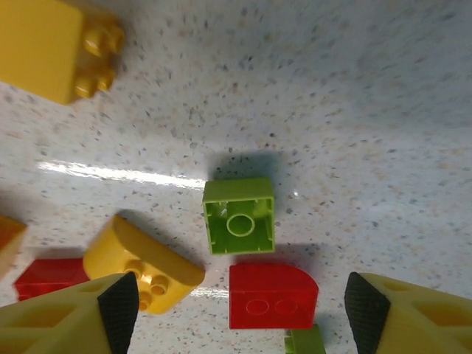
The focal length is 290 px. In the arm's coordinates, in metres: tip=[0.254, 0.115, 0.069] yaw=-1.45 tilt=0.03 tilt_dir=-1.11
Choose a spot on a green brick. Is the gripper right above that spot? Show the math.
Green brick: at (238, 215)
Spot straight below the gripper: (237, 213)
Gap right in the image ≈ 0.000 m
Gap up in the image ≈ -0.001 m
Image right, in the arm's axes = (cos(yaw), sin(yaw)) = (cos(-1.45), sin(-1.45)) = (0.121, -0.993)
Image up, in the arm's axes = (-sin(yaw), cos(yaw)) = (0.993, 0.121)
Move = gap right · image right + gap up · image up = 0.000 · (0.121, -0.993) + (-0.001) · (0.993, 0.121) = (-0.001, 0.000) m
Goal = tip + move = (0.254, 0.115) + (-0.001, 0.000) = (0.253, 0.115) m
Length of the move = √((-0.001)² + 0.000²) = 0.001 m
Lined up (within 0.02 m)? 0.001 < 0.02, so yes
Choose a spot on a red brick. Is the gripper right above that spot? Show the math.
Red brick: at (273, 295)
Spot straight below the gripper: (237, 213)
Gap right in the image ≈ 0.018 m
Gap up in the image ≈ -0.053 m
Image right, in the arm's axes = (cos(yaw), sin(yaw)) = (cos(-1.45), sin(-1.45)) = (0.121, -0.993)
Image up, in the arm's axes = (-sin(yaw), cos(yaw)) = (0.993, 0.121)
Move = gap right · image right + gap up · image up = 0.018 · (0.121, -0.993) + (-0.053) · (0.993, 0.121) = (-0.050, -0.024) m
Goal = tip + move = (0.254, 0.115) + (-0.050, -0.024) = (0.204, 0.091) m
Length of the move = √((-0.050)² + (-0.024)²) = 0.055 m
Lined up (within 0.02 m)? 0.055 ≥ 0.02, so no
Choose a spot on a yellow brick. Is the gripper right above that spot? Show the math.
Yellow brick: at (143, 265)
Spot straight below the gripper: (237, 213)
Gap right in the image ≈ -0.049 m
Gap up in the image ≈ -0.031 m
Image right, in the arm's axes = (cos(yaw), sin(yaw)) = (cos(-1.45), sin(-1.45)) = (0.121, -0.993)
Image up, in the arm's axes = (-sin(yaw), cos(yaw)) = (0.993, 0.121)
Move = gap right · image right + gap up · image up = -0.049 · (0.121, -0.993) + (-0.031) · (0.993, 0.121) = (-0.037, 0.045) m
Goal = tip + move = (0.254, 0.115) + (-0.037, 0.045) = (0.217, 0.160) m
Length of the move = √((-0.037)² + 0.045²) = 0.058 m
Lined up (within 0.02 m)? 0.058 ≥ 0.02, so no
